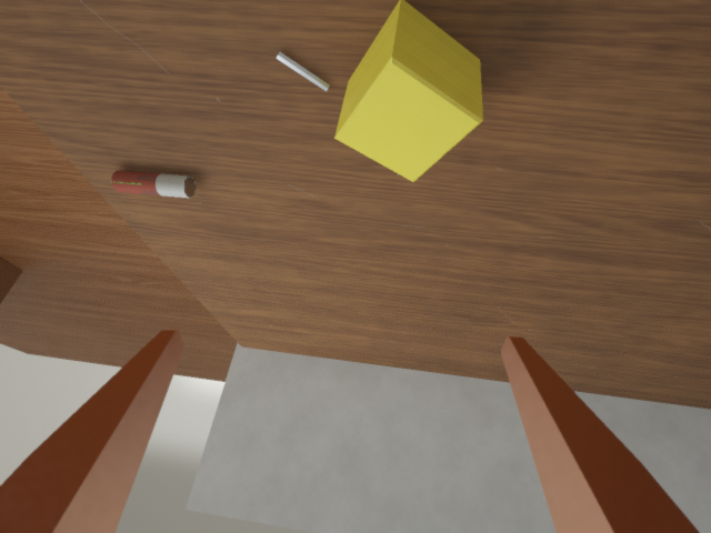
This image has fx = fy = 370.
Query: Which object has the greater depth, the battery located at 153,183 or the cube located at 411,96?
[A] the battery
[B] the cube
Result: A
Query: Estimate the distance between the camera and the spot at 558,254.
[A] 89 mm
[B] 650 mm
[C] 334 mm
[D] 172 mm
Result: C
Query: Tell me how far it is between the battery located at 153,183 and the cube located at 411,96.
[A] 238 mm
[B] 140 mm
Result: A
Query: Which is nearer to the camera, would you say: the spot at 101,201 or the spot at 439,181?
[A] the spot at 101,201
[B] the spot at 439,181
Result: B
